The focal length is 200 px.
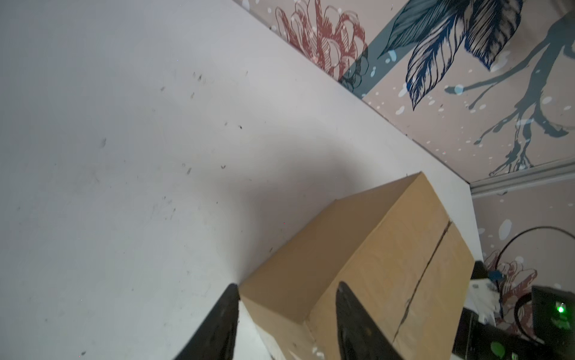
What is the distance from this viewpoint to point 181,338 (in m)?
0.22

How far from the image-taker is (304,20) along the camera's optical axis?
1.523 ft

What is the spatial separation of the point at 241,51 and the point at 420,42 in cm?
39.6

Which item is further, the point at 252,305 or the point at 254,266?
the point at 254,266

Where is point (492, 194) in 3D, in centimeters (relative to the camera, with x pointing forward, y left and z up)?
(70.9, -72.5, -6.3)

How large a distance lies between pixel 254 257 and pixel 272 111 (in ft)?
0.81

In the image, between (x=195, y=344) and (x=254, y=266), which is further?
(x=254, y=266)

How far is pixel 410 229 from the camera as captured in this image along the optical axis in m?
0.21

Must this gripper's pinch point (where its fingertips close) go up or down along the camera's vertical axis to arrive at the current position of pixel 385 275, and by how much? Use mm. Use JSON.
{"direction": "down", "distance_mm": 31}

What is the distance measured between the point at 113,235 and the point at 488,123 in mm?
847

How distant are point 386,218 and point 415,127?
550mm

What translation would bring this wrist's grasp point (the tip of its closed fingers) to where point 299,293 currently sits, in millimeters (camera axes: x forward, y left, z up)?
(71, -12, -40)

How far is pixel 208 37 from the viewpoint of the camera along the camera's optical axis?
0.37 m

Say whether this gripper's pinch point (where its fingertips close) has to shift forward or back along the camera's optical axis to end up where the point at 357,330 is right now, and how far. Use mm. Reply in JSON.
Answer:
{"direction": "back", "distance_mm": 27}

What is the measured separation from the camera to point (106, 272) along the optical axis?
0.693ft

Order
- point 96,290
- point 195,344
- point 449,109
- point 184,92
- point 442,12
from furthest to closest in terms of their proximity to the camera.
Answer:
point 449,109 > point 442,12 > point 184,92 > point 96,290 > point 195,344

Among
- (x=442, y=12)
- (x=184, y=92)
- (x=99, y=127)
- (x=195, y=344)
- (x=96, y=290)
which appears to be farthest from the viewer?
(x=442, y=12)

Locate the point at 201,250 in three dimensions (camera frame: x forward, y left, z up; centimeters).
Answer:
(26.0, 10.9, -9.0)

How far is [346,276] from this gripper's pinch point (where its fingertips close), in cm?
8.3

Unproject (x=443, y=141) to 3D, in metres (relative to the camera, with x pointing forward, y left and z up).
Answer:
(0.643, -0.503, 0.101)

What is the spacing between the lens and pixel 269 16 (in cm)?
47.2

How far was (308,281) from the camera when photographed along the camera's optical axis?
17.4cm

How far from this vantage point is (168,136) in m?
0.28

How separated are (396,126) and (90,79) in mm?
707

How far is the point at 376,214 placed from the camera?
21.4 centimetres

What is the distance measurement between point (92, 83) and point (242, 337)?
14.02 inches

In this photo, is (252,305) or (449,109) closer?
(252,305)
